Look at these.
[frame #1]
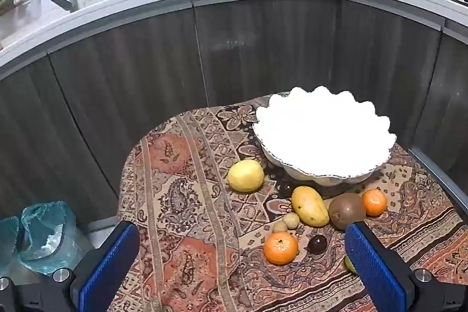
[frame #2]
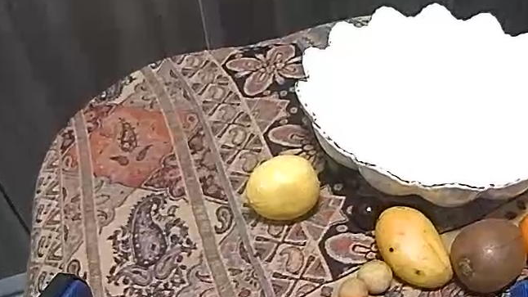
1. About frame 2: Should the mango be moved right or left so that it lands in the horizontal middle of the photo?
Left.
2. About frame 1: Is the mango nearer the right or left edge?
Right.
